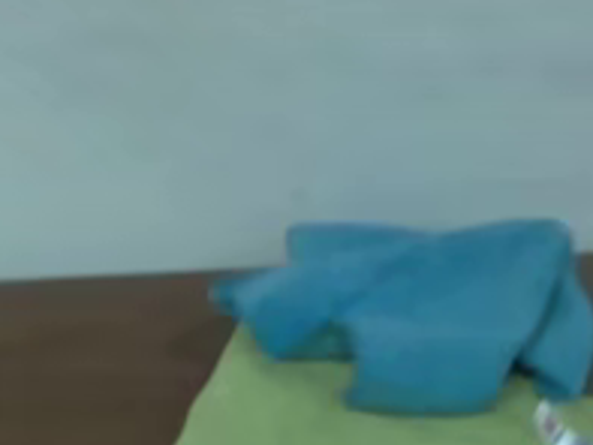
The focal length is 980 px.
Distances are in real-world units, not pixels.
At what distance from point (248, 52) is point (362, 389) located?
24.1 cm

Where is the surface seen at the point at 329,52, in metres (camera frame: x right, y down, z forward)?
(0.019, -0.105, 0.629)

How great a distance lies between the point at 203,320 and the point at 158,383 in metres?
0.072

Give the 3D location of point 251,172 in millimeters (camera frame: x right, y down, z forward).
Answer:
(-31, -32, 652)

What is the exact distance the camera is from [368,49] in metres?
0.631

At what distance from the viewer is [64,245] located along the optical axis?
0.654 m

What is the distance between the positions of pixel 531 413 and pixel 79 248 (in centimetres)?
31.7

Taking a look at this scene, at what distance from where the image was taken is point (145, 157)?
63.9 centimetres

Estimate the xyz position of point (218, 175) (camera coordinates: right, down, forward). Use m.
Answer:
(-0.053, -0.030, 0.650)

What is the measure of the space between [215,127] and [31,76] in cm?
12.0

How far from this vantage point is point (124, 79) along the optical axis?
2.032ft

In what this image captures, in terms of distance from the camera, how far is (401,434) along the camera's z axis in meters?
0.485

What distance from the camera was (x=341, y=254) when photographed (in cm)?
57.8

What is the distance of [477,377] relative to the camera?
498 millimetres

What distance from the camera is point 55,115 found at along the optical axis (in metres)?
0.622

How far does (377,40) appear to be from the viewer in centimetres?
63.0

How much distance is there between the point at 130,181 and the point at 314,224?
12.7cm

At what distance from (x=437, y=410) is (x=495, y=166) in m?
0.225
